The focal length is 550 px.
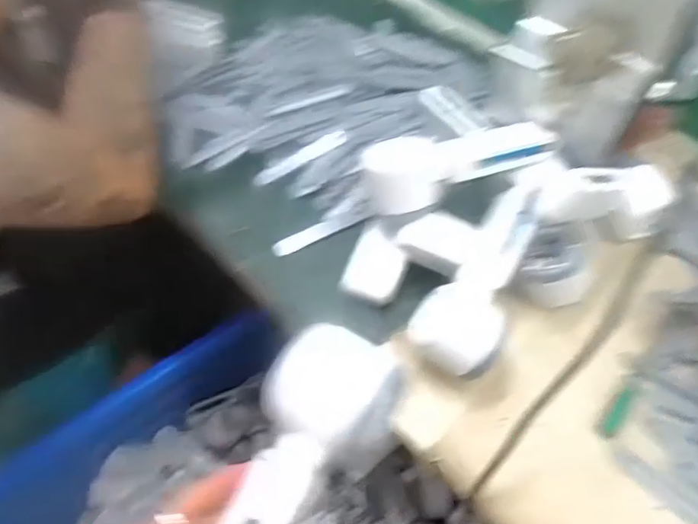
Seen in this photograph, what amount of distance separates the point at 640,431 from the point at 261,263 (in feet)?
1.092

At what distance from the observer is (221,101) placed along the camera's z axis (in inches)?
22.44

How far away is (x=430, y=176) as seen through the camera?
0.459 metres

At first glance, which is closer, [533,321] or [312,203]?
[533,321]

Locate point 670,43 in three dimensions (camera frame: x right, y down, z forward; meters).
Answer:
(0.254, -0.173, 0.436)

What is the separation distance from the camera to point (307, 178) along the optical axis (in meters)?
0.536

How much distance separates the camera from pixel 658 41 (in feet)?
1.439

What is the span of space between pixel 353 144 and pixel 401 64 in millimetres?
124

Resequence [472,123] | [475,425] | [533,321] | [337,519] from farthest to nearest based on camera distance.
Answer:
1. [337,519]
2. [472,123]
3. [533,321]
4. [475,425]

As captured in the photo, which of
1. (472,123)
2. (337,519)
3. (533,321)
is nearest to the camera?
(533,321)

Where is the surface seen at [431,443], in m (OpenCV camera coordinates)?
(0.060, 0.132, 0.402)

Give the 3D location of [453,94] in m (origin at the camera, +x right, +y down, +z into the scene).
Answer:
(0.102, -0.165, 0.545)

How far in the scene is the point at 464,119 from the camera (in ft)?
1.735

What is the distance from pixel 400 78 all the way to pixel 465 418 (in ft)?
1.183

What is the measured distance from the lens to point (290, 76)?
587mm

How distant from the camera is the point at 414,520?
0.780 metres

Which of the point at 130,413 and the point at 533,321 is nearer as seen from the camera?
the point at 533,321

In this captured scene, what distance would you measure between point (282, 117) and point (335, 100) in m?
0.058

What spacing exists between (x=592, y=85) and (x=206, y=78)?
377 millimetres

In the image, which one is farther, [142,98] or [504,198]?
[142,98]

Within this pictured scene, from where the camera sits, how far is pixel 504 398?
42.0cm

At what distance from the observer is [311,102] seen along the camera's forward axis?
0.575 m

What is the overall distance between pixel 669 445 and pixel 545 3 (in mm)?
369
